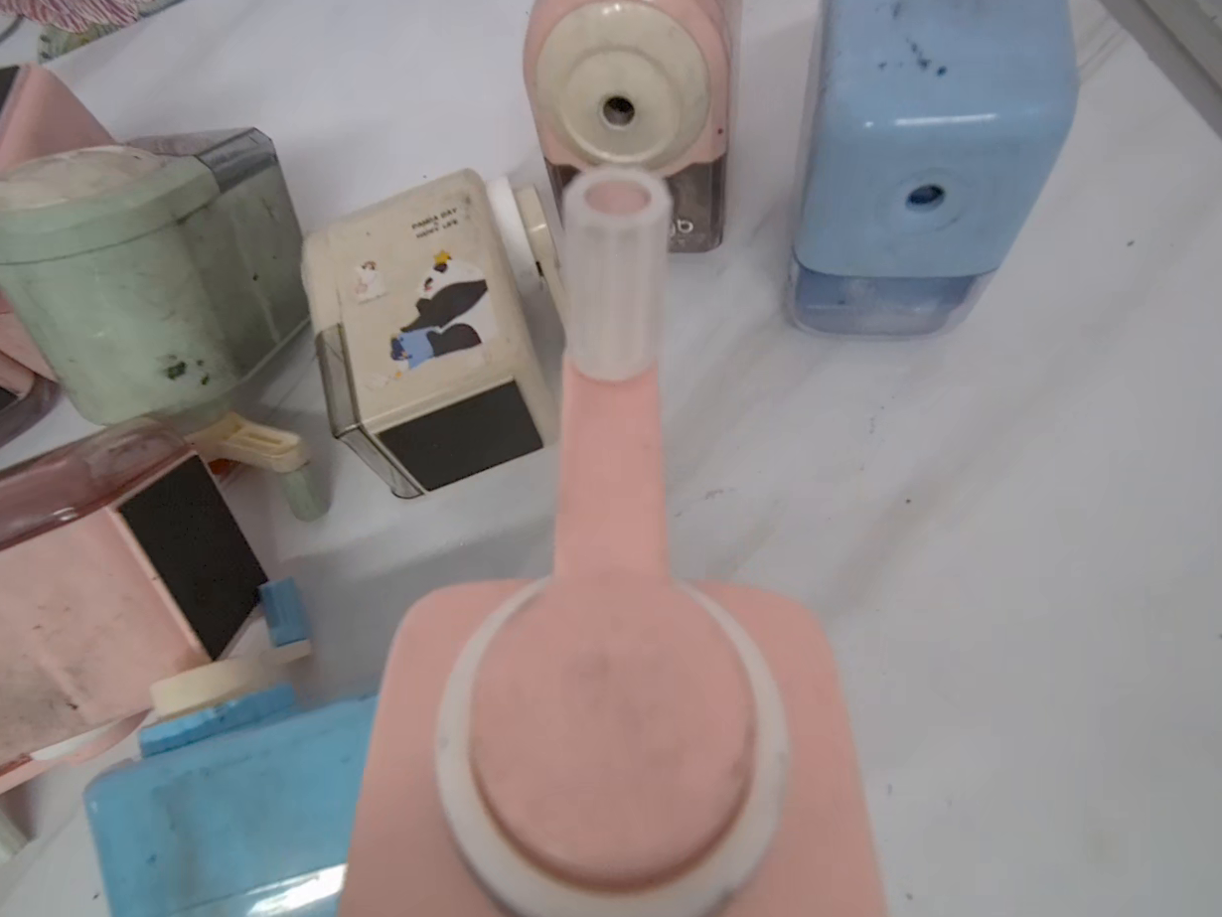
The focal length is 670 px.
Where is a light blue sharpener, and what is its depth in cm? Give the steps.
Pixel: (944, 82)
Edge pixels: (806, 140), (1053, 164)
Span in the image = sqrt((1053 - 806)^2 + (164 - 140)^2) = 248 px
Actual span: about 5.3 cm
Depth = focal length * actual span / span in the image = 670 * 5.3 / 248 = 14.3 cm
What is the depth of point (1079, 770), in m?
0.166
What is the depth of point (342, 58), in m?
0.296
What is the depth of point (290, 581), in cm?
20.6
